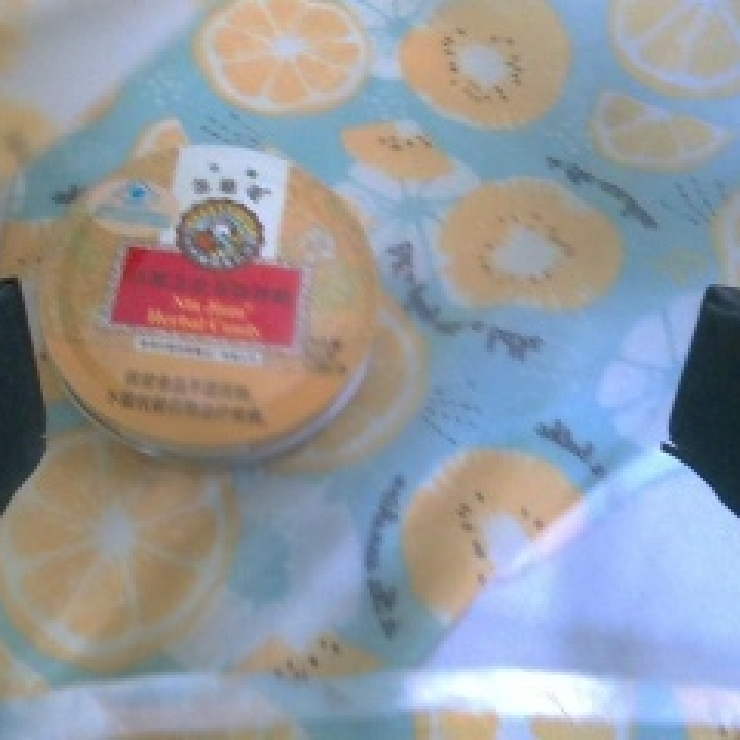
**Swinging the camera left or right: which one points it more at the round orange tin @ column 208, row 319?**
left

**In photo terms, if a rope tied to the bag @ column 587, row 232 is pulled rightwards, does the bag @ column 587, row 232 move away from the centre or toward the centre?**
away from the centre

